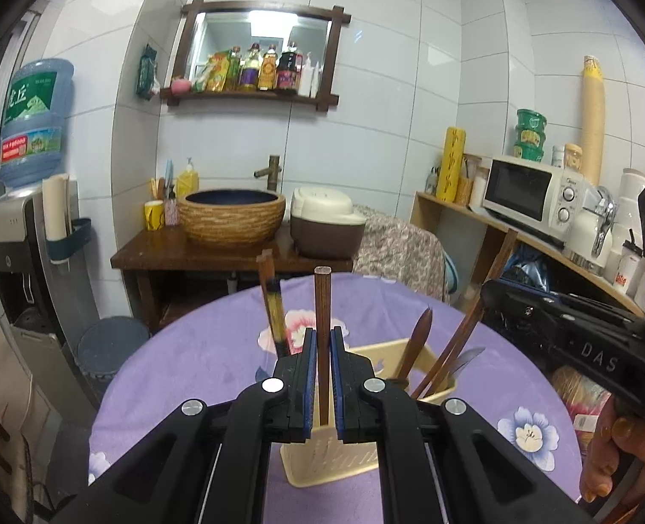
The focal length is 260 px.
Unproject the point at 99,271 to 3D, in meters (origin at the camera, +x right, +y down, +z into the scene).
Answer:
(-0.796, 0.028, 0.681)

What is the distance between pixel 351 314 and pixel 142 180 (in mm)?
939

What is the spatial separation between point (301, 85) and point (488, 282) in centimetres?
106.6

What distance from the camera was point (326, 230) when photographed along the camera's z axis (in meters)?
0.74

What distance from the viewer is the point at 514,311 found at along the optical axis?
0.401ft

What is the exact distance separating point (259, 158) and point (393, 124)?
0.66 m

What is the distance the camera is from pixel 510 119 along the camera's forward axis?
82.8 cm

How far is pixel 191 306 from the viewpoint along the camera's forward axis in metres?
0.91

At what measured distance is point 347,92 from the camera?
1.02 m

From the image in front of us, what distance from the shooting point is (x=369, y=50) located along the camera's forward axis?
937 millimetres

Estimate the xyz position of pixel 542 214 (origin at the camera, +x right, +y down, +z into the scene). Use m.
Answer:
(0.764, -0.172, 0.661)

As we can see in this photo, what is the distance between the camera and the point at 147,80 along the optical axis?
0.57m

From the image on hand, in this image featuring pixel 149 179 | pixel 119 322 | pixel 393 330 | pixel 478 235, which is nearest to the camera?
pixel 393 330

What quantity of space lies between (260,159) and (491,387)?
1.14 metres

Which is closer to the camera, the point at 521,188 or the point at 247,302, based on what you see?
the point at 247,302

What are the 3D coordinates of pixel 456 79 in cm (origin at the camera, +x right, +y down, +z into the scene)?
(74.7, -103.2, 106.3)

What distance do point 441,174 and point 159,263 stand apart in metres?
1.21

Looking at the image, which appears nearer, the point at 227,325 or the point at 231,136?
the point at 227,325

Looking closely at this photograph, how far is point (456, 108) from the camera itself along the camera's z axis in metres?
1.14

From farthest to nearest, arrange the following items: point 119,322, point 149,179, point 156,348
point 149,179 > point 119,322 > point 156,348

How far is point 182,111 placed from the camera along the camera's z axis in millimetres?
883

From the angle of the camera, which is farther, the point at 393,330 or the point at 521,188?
the point at 521,188

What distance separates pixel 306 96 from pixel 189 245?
29.05 inches
